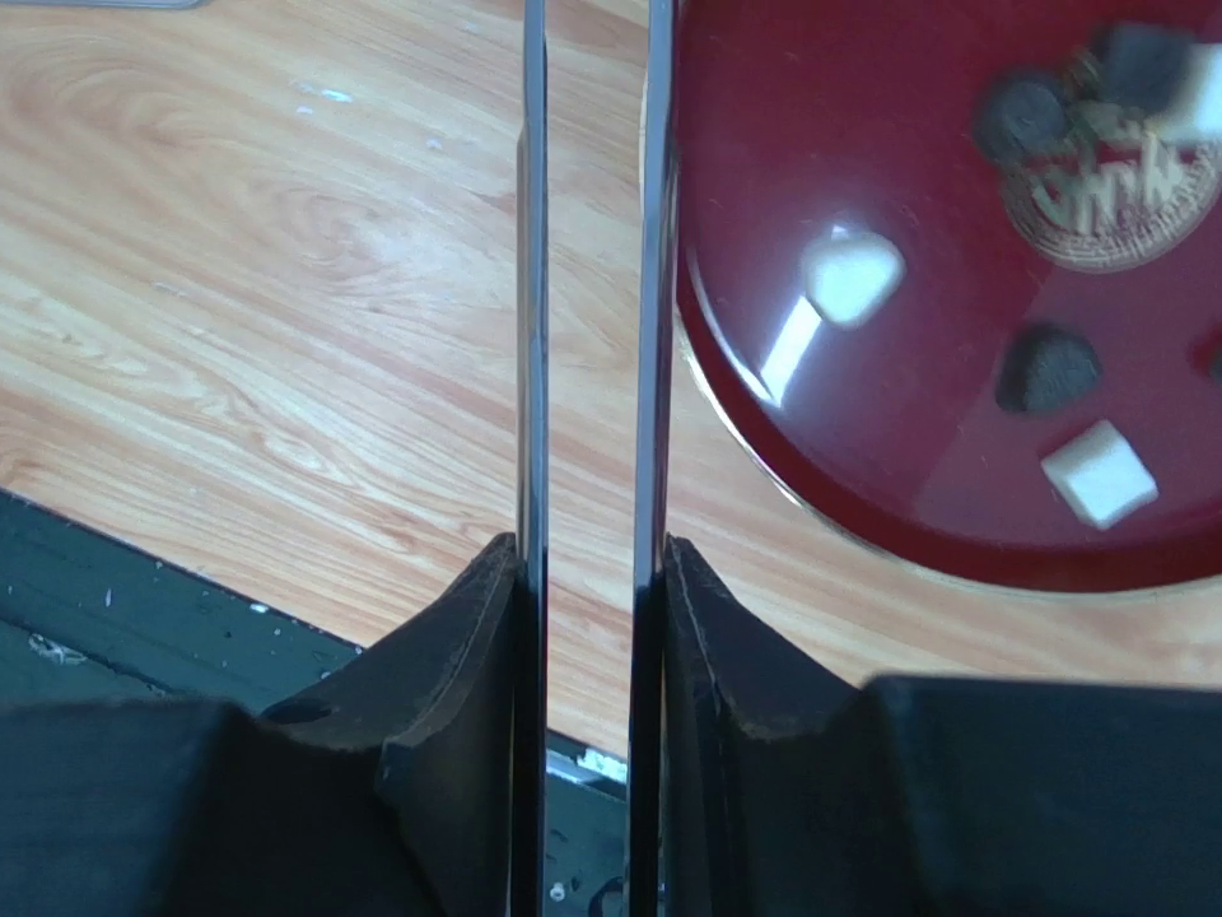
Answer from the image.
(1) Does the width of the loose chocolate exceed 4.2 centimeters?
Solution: No
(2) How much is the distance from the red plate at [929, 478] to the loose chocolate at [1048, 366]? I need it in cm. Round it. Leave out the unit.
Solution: 6
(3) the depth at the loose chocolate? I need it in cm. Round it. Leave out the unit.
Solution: 29
